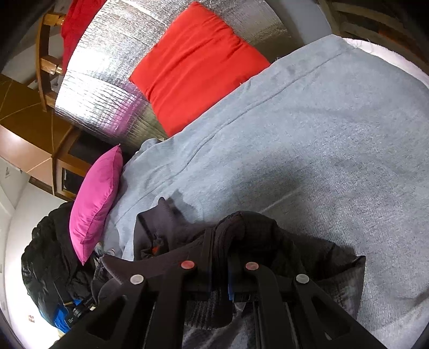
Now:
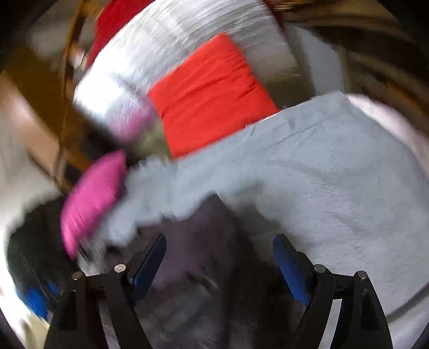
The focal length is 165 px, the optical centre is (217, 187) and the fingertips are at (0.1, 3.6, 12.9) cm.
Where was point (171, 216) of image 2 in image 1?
[176, 196]
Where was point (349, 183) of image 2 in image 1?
[374, 119]
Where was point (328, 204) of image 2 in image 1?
[360, 144]
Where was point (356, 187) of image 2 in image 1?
[383, 123]
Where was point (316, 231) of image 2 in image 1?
[353, 178]
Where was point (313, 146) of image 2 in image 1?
[321, 88]
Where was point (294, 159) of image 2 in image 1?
[303, 103]
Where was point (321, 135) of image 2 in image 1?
[327, 76]
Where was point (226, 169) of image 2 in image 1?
[228, 129]
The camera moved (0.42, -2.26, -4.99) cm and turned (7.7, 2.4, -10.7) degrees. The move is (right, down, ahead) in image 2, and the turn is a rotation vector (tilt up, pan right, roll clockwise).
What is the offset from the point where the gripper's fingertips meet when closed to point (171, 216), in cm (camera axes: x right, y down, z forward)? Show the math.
In image 1: (176, 196)
Lens distortion: small
With the camera's turn undone = (176, 196) rotated by (-7.7, -2.4, 10.7) degrees = (165, 210)
Shift in x = 165 - 171 = -6 px, too small to triangulate
Depth ≈ 37.0 cm
Right of the camera ≈ -10.9 cm
Down from the camera ≈ 6.8 cm
Offset = (right, down, depth) - fingertips = (-10.9, 6.8, 37.0) - (0.1, 3.6, 12.9) = (-11.0, 3.2, 24.1) cm
Between the fingers? no
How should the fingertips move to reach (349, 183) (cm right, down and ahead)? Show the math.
In image 1: (374, 119)
Lens distortion: too large to triangulate
Depth ≈ 18.1 cm
Right of the camera ≈ 18.8 cm
Down from the camera ≈ -0.6 cm
Offset = (right, down, depth) - fingertips = (18.8, -0.6, 18.1) - (0.1, 3.6, 12.9) = (18.7, -4.2, 5.2) cm
Between the fingers? no
